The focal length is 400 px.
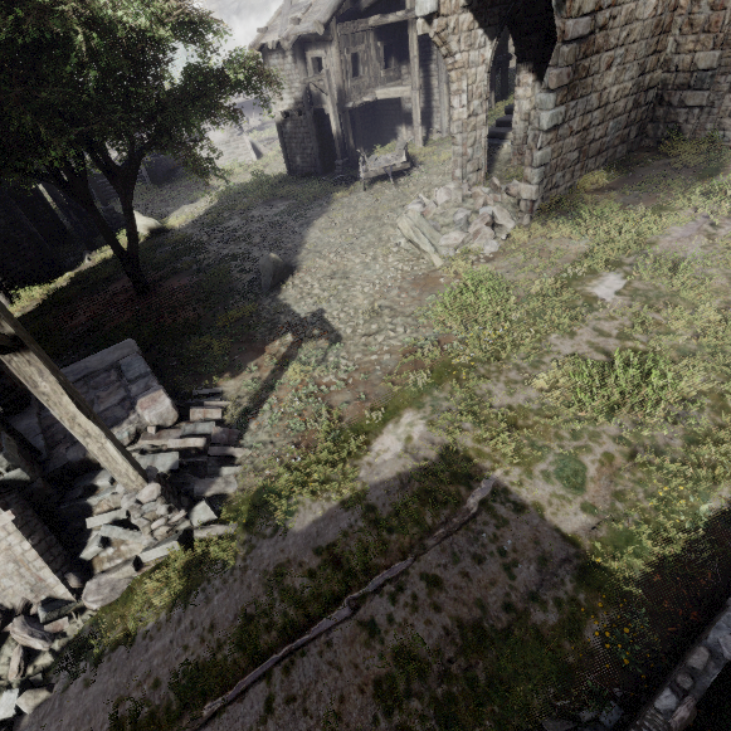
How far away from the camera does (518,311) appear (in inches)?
334

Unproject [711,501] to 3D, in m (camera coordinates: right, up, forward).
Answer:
(4.51, -1.77, 5.17)

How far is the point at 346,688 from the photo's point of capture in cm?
455

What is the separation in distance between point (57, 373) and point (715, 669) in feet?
24.4

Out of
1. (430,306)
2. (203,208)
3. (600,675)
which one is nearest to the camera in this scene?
(600,675)

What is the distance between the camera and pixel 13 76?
28.3 feet

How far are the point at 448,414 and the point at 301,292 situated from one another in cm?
656

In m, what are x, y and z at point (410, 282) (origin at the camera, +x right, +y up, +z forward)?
(1.20, 2.20, 10.78)

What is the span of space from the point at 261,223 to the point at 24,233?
9.93 metres

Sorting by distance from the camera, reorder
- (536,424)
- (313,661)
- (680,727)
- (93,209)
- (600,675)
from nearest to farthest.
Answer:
(680,727)
(600,675)
(313,661)
(536,424)
(93,209)

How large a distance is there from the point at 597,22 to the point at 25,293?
855 inches

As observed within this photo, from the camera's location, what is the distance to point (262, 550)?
19.8ft

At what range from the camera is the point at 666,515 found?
5.15 meters

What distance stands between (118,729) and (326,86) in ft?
71.1

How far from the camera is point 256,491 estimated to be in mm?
7028

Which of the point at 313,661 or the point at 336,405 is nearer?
the point at 313,661

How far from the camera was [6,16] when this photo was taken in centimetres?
759

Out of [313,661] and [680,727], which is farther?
[313,661]

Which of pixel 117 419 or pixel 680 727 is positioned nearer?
pixel 680 727

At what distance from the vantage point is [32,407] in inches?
332

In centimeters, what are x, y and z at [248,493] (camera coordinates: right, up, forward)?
(-206, -227, 703)

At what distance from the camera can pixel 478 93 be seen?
12.6 metres

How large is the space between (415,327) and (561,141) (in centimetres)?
677
